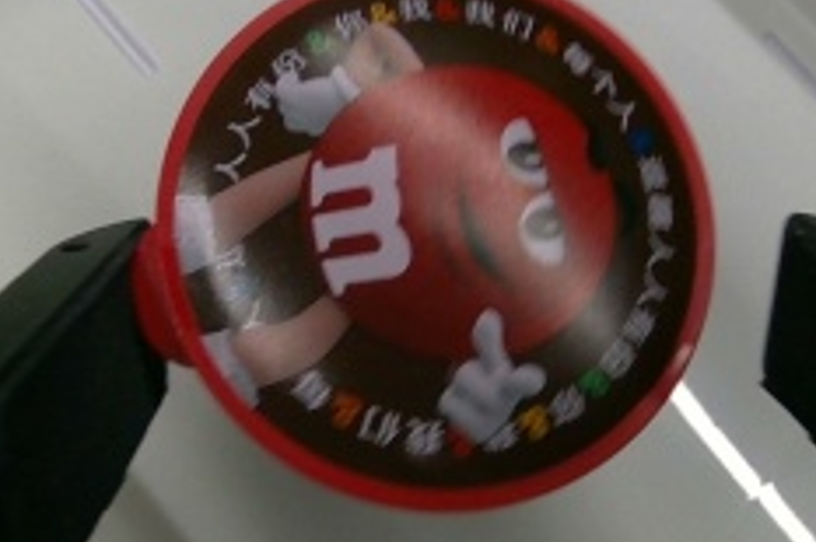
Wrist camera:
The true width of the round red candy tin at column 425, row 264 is 2.5 in.
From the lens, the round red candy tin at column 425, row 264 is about 3.4 in away.
